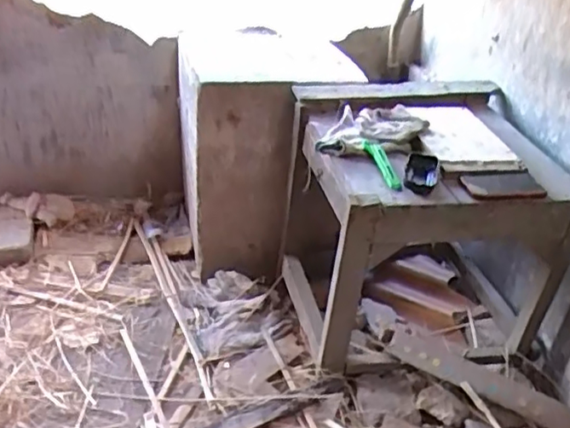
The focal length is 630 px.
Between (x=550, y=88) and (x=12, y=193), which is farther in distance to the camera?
(x=12, y=193)

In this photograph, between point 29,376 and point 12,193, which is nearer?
point 29,376

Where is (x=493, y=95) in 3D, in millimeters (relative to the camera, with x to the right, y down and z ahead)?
(444, -251, 1333)

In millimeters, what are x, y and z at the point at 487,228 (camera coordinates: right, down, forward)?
(336, 23, 1039)

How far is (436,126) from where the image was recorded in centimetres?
116.8

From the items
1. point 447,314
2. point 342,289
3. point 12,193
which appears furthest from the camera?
point 12,193

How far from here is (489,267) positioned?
4.992 ft

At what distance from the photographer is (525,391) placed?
117.9 centimetres

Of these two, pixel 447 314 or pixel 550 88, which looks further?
pixel 447 314

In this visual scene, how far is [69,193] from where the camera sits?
173.6 cm

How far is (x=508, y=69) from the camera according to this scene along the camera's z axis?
4.321 ft

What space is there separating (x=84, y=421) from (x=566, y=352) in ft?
3.118

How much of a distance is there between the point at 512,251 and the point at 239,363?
27.34 inches

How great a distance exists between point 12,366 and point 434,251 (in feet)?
3.228

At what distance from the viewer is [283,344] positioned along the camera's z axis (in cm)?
123.3

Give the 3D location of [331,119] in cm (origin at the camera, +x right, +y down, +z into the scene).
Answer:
(9.1, -18.2, 121.9)

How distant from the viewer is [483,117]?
1258mm

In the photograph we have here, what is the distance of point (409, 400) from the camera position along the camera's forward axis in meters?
1.157

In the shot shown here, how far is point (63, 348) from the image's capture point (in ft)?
4.054

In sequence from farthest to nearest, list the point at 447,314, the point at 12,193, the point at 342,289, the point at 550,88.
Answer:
the point at 12,193 → the point at 447,314 → the point at 550,88 → the point at 342,289

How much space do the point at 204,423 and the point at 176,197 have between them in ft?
2.668

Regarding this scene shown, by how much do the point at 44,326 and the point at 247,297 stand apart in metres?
0.417

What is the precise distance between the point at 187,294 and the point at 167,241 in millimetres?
269
